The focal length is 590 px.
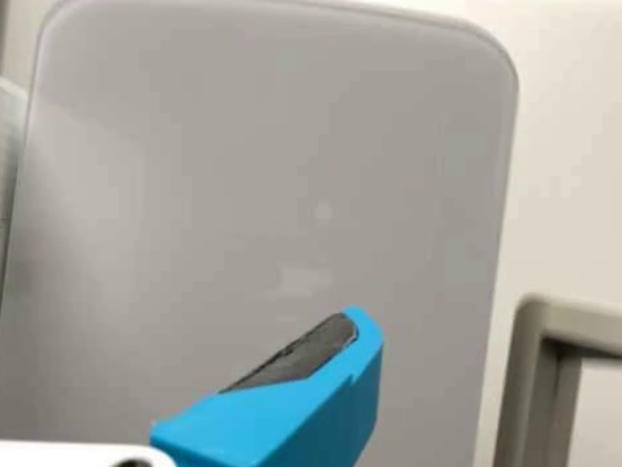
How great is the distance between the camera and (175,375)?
1.125ft

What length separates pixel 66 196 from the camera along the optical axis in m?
0.350

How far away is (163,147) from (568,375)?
0.277 m

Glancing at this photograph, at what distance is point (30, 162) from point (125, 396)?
0.145 m

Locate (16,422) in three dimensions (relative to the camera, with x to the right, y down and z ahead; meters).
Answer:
(-0.172, 0.111, 0.352)

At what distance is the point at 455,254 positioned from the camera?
1.067 feet

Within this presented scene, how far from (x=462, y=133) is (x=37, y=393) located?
0.285 m

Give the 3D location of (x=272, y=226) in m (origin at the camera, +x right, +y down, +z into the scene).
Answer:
(-0.022, -0.004, 0.337)

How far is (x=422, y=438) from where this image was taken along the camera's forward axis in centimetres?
32.9

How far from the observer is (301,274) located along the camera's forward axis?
1.096 feet

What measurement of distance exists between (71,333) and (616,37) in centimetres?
89.9

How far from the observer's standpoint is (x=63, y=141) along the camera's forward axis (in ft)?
1.143

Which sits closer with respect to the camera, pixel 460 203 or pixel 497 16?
pixel 460 203

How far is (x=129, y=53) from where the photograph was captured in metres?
0.346

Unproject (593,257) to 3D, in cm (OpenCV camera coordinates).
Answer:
(43.6, 3.6, 89.9)

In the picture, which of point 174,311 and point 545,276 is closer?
point 174,311

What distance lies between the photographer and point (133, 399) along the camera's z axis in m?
0.346

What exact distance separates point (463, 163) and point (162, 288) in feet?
0.604

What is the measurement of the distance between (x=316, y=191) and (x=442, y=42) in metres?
0.107

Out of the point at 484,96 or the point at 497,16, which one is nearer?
the point at 484,96

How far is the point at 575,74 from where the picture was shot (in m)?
0.914
